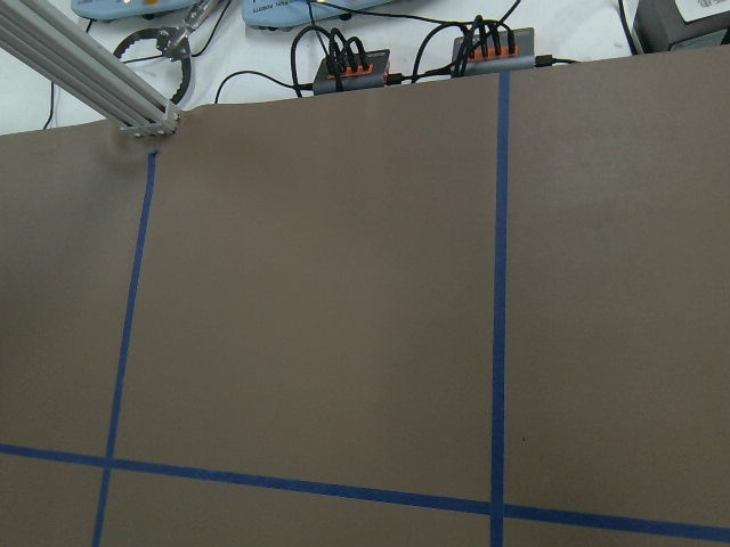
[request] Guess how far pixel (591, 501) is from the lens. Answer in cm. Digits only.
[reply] 40.8
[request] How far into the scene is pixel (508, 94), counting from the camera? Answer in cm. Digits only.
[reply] 50.8
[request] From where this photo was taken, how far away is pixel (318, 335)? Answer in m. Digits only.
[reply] 0.510
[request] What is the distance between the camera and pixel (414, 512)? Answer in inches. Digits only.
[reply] 17.6
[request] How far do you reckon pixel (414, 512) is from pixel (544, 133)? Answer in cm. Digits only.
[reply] 35.6
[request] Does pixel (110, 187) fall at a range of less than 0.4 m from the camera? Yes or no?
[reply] no
